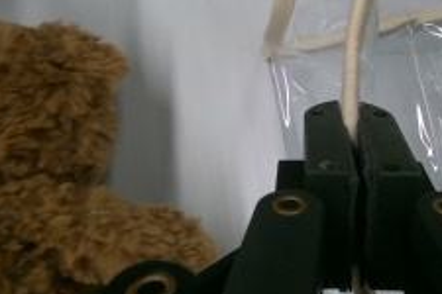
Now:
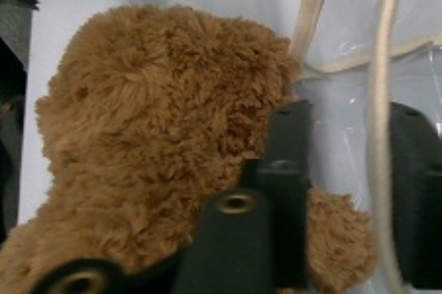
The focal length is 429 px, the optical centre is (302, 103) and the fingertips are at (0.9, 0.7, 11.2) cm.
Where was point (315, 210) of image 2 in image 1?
[102, 232]
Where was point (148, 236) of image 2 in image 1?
out of view
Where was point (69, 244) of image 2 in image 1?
out of view
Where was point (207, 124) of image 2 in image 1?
out of view
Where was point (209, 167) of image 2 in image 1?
out of view
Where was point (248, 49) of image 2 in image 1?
[45, 63]
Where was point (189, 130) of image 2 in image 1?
out of view
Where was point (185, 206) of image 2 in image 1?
out of view
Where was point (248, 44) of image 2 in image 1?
[47, 56]
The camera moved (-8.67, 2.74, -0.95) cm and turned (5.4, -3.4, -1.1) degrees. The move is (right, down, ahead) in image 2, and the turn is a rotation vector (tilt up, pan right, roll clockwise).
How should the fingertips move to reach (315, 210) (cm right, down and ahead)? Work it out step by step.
In image 1: (102, 232)
Lens distortion: small
Corrected for the turn = (102, 232) rotated by (-5.4, 3.4, 1.1) degrees = (123, 270)
Shift in x = 123 − 315 = -192 px
Pixels from centre = 123 − 302 = -179 px
Depth = (focal length × move right − pixels from centre × move ahead) ÷ shift = (429 × (-8.67) − (-179) × (-0.95)) ÷ (-192) = (-3719.43 − 170.05) ÷ (-192) = -3889.48 ÷ (-192) = 20.3 cm
Right of the camera = (x − centre x) × depth ÷ focal length = (315 − 302) × 20.3 ÷ 429 = 0.6 cm
Down from the camera = (y − centre y) × depth ÷ focal length = (210 − 103) × 20.3 ÷ 429 = 5.1 cm
Offset = (right, down, depth) − fingertips = (0.6, 5.1, 20.3) − (0.9, 0.7, 11.2) = (-0.3, 4.4, 9.1) cm
Between the fingers? no
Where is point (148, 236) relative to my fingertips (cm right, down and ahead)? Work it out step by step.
In image 1: out of view, so can't triangulate
Depth ≈ 16.3 cm
Right of the camera = (x − centre x) × depth ÷ focal length = (148 − 302) × 16.3 ÷ 429 = -5.9 cm
Down from the camera = (y − centre y) × depth ÷ focal length = (236 − 103) × 16.3 ÷ 429 = 5.1 cm
Offset = (right, down, depth) − fingertips = (-5.9, 5.1, 16.3) − (0.9, 0.7, 11.2) = (-6.8, 4.4, 5.1) cm
Between the fingers? no
